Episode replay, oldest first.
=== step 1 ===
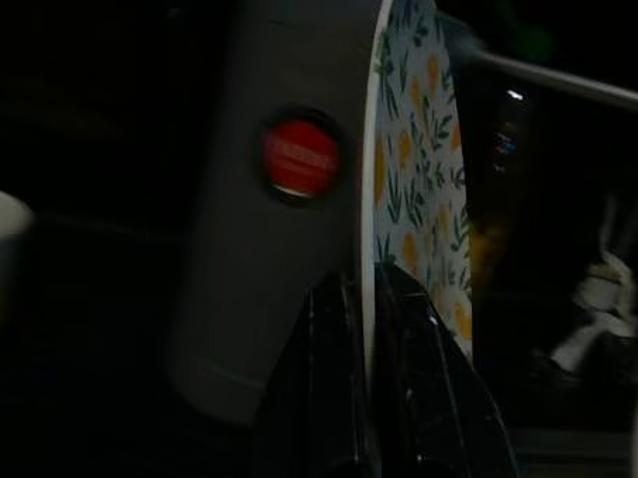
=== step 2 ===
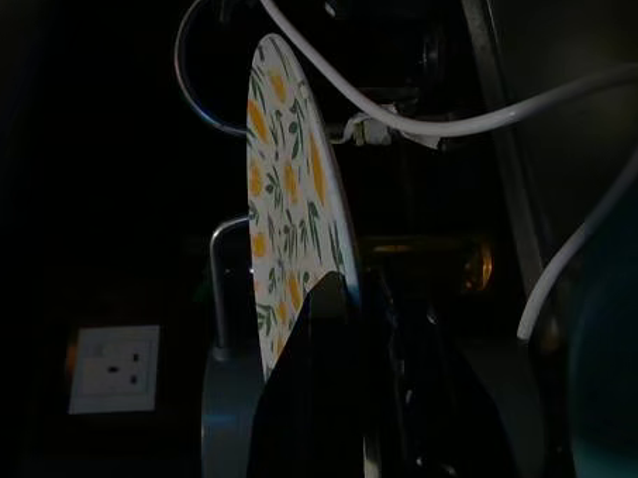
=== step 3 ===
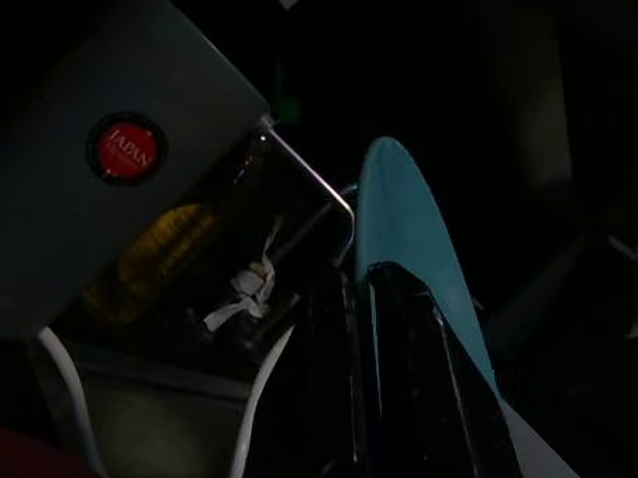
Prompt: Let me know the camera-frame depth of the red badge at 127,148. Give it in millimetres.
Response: 330 mm

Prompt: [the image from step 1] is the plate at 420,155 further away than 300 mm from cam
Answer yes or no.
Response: no

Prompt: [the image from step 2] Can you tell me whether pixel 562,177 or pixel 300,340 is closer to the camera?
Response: pixel 300,340

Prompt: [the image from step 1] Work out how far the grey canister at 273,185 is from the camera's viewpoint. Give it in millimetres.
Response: 267 mm

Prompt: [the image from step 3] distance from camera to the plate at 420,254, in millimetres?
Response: 227 mm

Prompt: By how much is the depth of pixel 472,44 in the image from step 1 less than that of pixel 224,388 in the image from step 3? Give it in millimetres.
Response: 391 mm

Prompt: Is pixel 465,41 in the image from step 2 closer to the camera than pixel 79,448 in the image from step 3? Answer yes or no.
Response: no

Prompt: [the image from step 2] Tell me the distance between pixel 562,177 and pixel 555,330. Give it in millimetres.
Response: 142 mm

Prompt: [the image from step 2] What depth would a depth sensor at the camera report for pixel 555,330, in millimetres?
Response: 427 mm

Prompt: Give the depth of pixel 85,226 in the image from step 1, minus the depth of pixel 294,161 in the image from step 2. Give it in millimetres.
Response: 211 mm

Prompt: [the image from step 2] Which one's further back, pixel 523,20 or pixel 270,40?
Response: pixel 523,20

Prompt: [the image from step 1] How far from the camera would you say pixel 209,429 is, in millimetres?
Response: 312 mm

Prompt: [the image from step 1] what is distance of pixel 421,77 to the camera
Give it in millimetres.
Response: 187 mm

